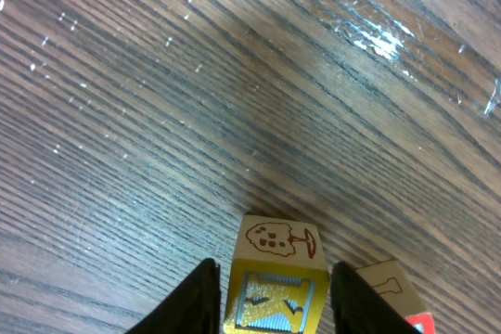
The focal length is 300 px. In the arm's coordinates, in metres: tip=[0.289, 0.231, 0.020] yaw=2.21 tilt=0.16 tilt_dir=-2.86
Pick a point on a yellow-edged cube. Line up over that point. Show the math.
Yellow-edged cube: pixel (278, 287)
Where the gripper would land: (282, 276)
Error right in the picture ≈ -0.001 m
Error up in the picture ≈ 0.000 m
Picture right, in the arm's axes = (cos(yaw), sin(yaw)) = (cos(2.21), sin(2.21)) = (-0.597, 0.803)
Picture up, in the arm's axes = (-sin(yaw), cos(yaw)) = (-0.803, -0.597)
Move = error right × picture right + error up × picture up = -0.001 × (-0.597, 0.803) + 0.000 × (-0.803, -0.597) = (0.001, -0.001) m
Goal = tip + move = (0.289, 0.231) + (0.001, -0.001) = (0.290, 0.230) m
Length of the move = √(0.001² + (-0.001)²) = 0.001 m
Lined up already (within 0.02 m)? 0.001 < 0.02, so yes
